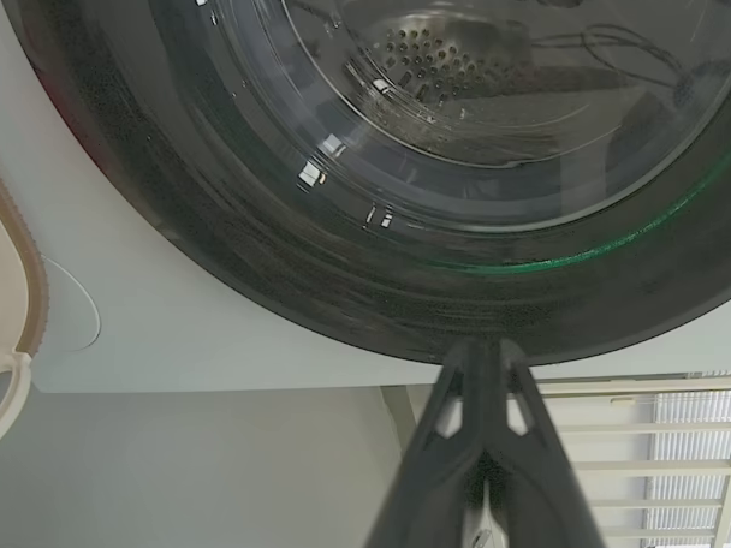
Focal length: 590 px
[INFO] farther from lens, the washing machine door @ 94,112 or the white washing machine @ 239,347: the white washing machine
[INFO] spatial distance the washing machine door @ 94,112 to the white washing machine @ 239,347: 21.0 cm
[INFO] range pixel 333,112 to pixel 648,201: 20.4 cm
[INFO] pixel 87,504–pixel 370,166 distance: 50.5 cm
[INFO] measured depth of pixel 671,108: 30.2 cm
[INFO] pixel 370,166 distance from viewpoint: 38.4 cm
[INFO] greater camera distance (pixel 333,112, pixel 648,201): pixel 333,112
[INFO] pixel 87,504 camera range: 67.3 cm
